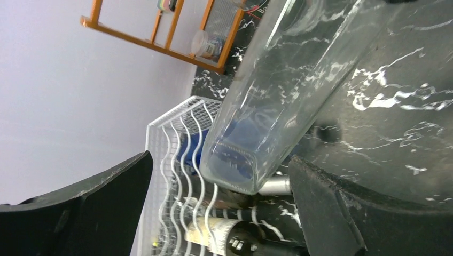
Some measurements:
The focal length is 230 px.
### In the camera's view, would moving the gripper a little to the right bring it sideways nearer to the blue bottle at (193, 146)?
no

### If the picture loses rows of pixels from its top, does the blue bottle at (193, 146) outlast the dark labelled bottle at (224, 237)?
no

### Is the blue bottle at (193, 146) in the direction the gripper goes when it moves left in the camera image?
yes

